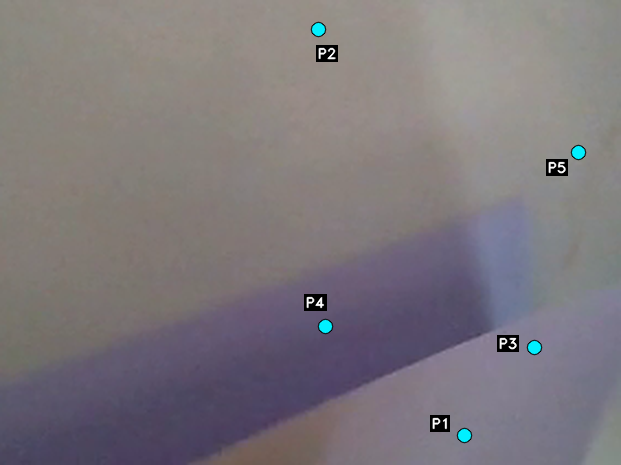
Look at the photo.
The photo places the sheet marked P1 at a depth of 13.2 cm.
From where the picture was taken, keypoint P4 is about 11.0 cm away.
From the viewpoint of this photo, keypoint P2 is 10.1 cm away.
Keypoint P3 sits 14.0 cm from the camera.
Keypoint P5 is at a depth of 13.8 cm.
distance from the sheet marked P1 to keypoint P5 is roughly 4.8 cm
